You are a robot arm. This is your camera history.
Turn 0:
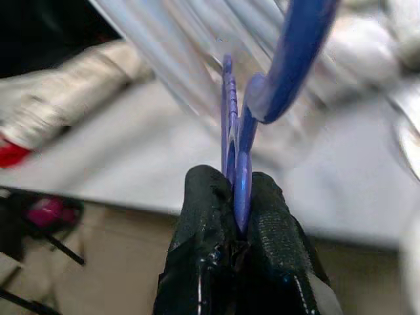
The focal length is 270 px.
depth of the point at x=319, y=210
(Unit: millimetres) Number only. 195
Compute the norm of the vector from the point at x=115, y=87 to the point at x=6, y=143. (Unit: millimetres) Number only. 286
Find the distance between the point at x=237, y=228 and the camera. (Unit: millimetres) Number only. 69
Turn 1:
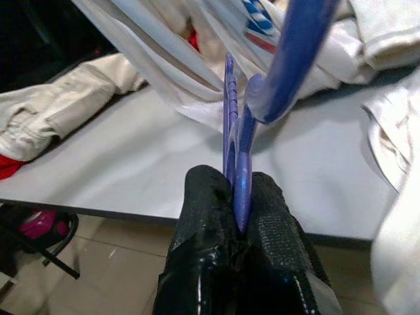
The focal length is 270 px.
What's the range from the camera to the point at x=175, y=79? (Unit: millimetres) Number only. 228
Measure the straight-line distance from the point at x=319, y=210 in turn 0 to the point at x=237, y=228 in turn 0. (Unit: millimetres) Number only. 148
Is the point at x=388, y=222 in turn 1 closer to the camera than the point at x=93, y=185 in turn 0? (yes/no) yes
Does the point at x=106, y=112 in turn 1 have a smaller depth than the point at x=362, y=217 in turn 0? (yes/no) no
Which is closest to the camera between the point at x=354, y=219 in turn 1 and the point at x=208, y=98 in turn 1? point at x=354, y=219 in turn 1
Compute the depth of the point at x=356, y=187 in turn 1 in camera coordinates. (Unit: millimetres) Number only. 194
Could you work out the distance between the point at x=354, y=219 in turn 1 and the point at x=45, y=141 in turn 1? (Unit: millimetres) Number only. 650
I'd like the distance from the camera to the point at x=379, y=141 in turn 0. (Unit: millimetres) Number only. 222
